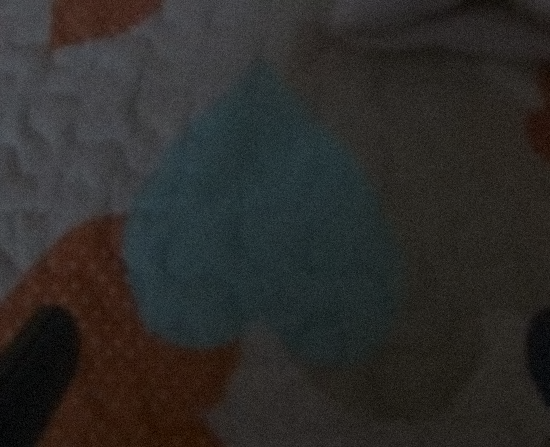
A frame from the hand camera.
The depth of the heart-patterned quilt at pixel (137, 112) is 17.7 centimetres.
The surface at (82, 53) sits 18.9 centimetres from the camera.
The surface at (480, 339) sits 13.9 centimetres from the camera.
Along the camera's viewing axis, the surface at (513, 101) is 16.0 centimetres out.
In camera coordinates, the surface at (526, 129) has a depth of 15.7 centimetres.
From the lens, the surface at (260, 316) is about 15.0 centimetres away.
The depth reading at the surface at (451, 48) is 16.3 centimetres.
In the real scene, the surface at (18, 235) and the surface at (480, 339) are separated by 15.0 centimetres, point to point.
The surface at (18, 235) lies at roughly 16.6 centimetres from the camera.
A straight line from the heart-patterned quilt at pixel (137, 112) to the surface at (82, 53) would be 4.0 centimetres long.
